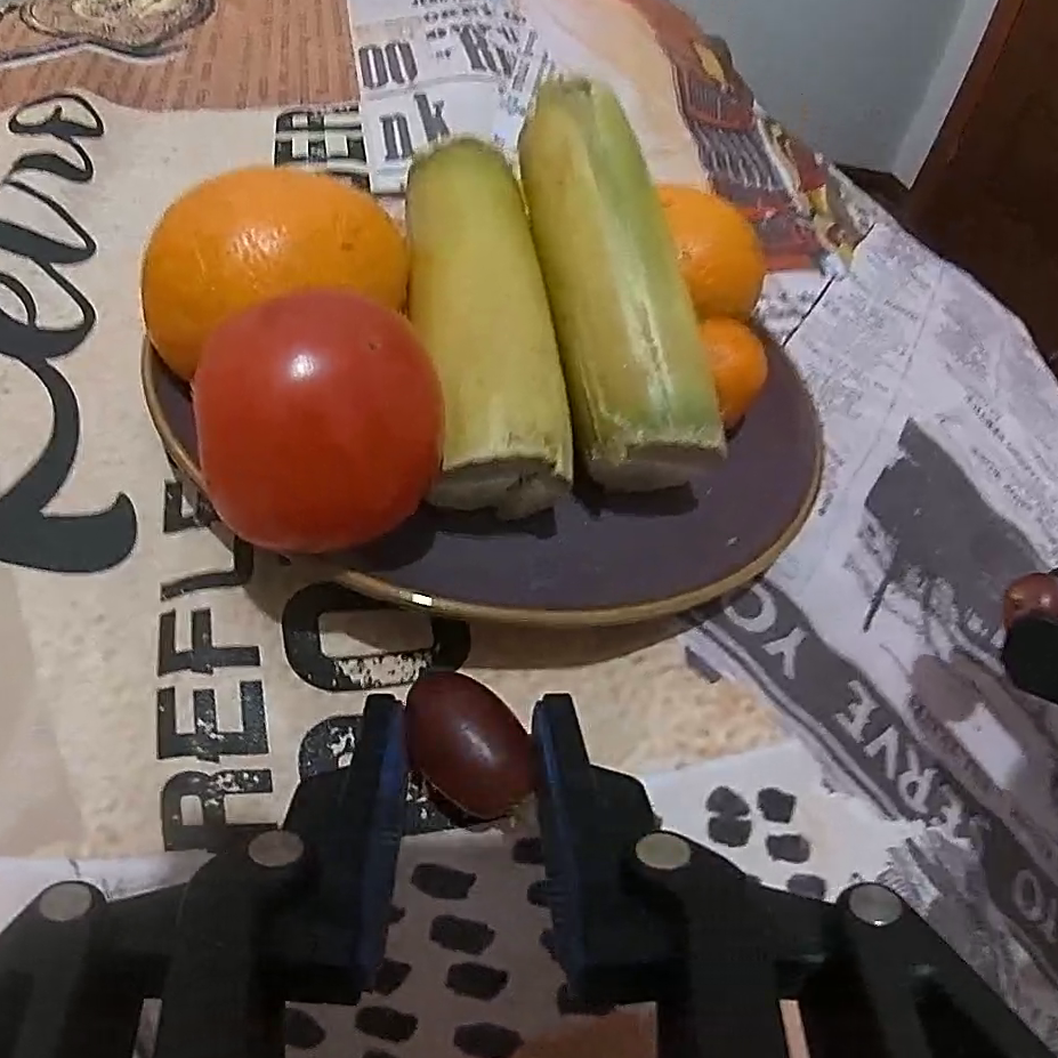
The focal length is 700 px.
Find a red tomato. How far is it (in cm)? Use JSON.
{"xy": [316, 392], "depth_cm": 11.0}
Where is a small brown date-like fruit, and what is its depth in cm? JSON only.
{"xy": [462, 737], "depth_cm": 12.9}
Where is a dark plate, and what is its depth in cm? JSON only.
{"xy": [608, 557], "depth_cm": 15.6}
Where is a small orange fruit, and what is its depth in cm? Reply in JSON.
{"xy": [247, 237], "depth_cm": 13.7}
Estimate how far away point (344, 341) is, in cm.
11.3
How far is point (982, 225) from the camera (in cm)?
145.3
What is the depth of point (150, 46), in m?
0.296
